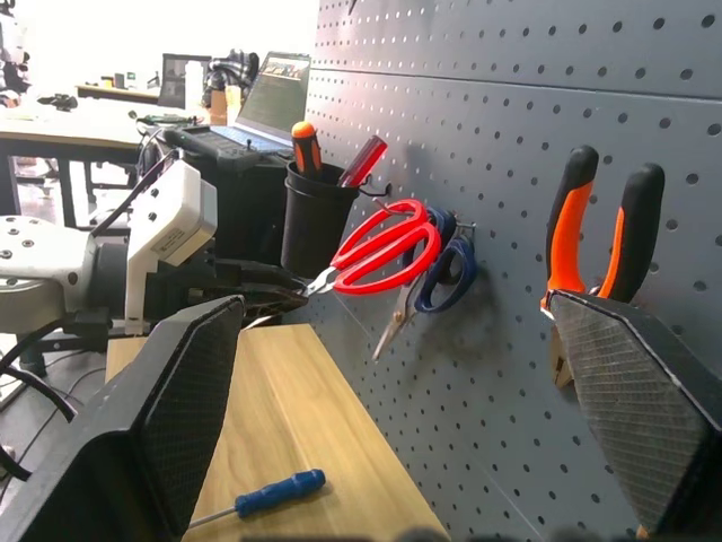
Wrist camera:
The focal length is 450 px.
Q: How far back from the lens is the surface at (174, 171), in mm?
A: Roughly 236 mm.
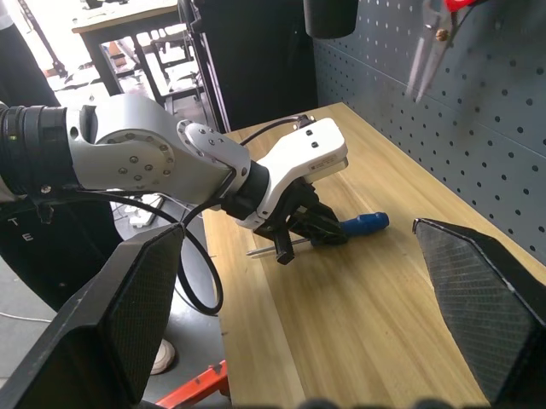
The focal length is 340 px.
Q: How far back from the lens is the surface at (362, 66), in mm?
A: Roughly 519 mm.
